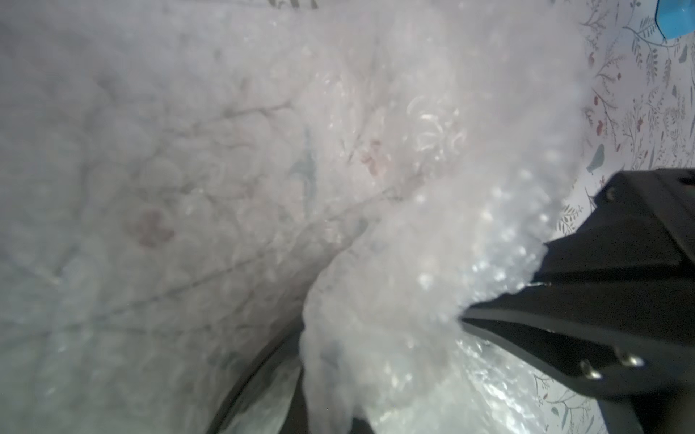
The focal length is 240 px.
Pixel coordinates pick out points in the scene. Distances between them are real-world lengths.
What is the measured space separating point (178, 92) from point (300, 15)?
1.82 inches

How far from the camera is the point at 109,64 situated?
63mm

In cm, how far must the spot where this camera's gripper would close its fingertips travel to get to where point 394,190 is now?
6.6

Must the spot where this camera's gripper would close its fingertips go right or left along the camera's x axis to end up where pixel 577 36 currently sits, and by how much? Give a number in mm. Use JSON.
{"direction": "right", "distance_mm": 154}

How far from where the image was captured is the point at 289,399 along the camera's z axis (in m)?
0.10

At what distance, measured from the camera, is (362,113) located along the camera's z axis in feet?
0.31

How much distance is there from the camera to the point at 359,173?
0.323ft

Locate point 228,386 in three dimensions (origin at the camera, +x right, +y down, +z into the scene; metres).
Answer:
(-0.038, 0.058, 0.087)

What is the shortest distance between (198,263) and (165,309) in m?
0.02

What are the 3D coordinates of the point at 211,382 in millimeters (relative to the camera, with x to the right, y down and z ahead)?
(-43, 55, 84)

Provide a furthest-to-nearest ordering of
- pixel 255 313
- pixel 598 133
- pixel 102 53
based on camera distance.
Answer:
pixel 598 133
pixel 255 313
pixel 102 53

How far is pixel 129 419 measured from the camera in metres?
0.08

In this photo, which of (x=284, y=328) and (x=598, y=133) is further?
(x=598, y=133)

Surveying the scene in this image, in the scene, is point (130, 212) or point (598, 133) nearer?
point (130, 212)

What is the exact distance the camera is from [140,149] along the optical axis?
6.8cm

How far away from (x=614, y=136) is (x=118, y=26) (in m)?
0.31

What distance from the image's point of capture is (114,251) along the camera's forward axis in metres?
0.07

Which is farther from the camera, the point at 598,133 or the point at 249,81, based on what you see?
the point at 598,133

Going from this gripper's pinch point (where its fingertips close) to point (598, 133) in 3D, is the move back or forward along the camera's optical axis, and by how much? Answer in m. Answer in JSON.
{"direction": "forward", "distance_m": 0.088}

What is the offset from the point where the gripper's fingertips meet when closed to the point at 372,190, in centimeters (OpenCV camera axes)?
(1.5, -6.0, 0.6)

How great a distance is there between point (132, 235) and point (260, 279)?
3.9 centimetres

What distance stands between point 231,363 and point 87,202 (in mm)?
64

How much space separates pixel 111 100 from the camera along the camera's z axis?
0.211 feet

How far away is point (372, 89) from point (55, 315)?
119 millimetres

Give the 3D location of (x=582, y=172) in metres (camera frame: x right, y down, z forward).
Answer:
(0.185, -0.029, 0.182)

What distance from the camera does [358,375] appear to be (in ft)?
0.27

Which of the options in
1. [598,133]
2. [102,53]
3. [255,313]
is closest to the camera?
[102,53]
